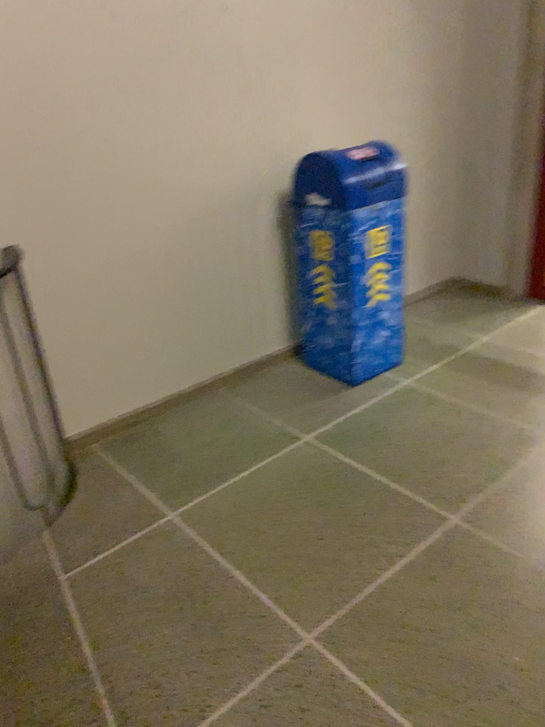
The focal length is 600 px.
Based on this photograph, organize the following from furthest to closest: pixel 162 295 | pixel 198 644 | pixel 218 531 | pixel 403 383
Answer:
1. pixel 403 383
2. pixel 162 295
3. pixel 218 531
4. pixel 198 644

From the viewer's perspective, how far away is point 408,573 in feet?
5.97

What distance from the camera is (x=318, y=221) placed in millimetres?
2695

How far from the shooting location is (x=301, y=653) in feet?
5.28

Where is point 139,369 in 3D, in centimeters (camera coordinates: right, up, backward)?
(-60, -6, -275)

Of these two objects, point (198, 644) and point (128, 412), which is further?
point (128, 412)

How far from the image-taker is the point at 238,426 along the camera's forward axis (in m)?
2.68

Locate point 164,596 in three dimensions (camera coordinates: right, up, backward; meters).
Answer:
(-0.32, -0.73, -1.83)

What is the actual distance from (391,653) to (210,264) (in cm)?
186

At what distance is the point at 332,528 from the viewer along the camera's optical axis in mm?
2035

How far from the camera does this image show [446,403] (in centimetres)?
270

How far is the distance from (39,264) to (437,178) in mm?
2412

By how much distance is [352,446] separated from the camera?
2.46 meters

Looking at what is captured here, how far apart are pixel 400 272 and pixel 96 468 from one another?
5.72ft

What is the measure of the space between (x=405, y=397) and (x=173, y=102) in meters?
1.63

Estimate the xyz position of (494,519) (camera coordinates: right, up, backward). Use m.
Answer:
(0.73, -0.54, -1.99)

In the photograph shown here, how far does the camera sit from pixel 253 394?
2.93 meters

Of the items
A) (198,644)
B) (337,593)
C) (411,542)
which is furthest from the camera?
(411,542)

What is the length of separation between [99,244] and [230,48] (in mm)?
1014

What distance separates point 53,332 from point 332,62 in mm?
1861

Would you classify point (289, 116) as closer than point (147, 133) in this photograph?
No

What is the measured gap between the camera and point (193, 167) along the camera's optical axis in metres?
2.58

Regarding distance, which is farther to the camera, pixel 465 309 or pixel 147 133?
pixel 465 309
